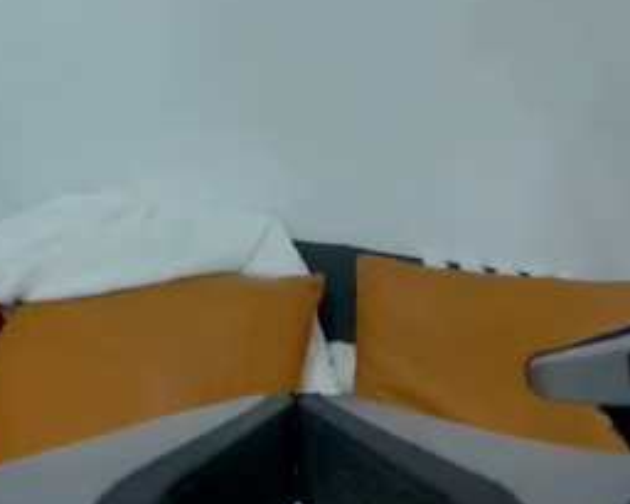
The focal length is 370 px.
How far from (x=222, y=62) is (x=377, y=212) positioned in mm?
402

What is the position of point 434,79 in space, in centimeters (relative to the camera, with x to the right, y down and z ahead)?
(21.0, -29.3, 58.8)

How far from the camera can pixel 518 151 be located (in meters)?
0.605

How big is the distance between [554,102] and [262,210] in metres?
0.571

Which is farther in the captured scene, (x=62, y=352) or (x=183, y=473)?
(x=62, y=352)

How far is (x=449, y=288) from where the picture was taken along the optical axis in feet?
1.761

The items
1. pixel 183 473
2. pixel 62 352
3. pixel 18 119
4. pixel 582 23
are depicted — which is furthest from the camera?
pixel 18 119

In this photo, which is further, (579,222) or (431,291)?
(579,222)

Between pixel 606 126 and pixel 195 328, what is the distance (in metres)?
0.770

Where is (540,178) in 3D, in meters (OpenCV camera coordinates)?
(0.407, -0.126, 0.613)

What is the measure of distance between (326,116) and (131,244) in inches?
15.52

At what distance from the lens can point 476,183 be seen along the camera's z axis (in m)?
0.630

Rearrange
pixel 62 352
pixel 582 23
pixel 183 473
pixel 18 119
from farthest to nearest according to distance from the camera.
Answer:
pixel 18 119 → pixel 582 23 → pixel 62 352 → pixel 183 473

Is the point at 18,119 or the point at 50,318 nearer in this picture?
the point at 50,318

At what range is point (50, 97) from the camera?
68.6 centimetres

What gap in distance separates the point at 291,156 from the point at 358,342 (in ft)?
1.132

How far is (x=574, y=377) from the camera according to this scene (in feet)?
0.527

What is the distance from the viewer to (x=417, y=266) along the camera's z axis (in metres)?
0.571

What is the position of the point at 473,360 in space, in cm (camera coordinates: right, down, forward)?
(21.5, 14.8, 48.4)

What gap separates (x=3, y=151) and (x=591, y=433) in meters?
1.304

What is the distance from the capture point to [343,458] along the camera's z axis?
90mm

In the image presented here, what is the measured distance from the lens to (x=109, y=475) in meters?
0.065

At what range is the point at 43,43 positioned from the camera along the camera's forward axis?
64.9cm
